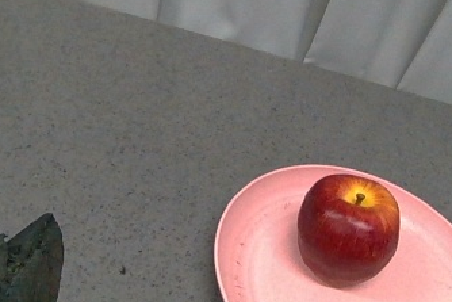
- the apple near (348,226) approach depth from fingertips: 22 cm
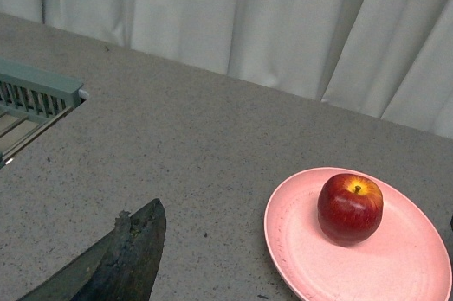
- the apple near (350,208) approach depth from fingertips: 21 cm
